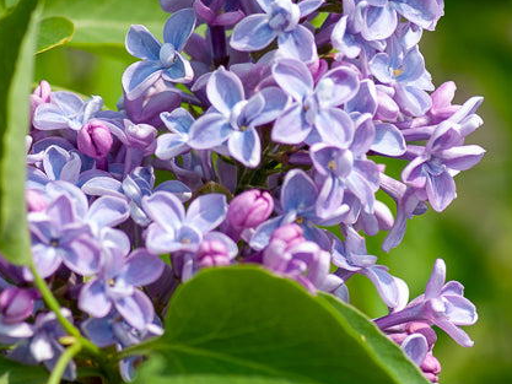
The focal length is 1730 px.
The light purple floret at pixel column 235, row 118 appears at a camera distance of 283 millimetres.
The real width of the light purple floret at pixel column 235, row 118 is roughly 13 millimetres.
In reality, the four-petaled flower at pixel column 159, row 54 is 14 millimetres wide.
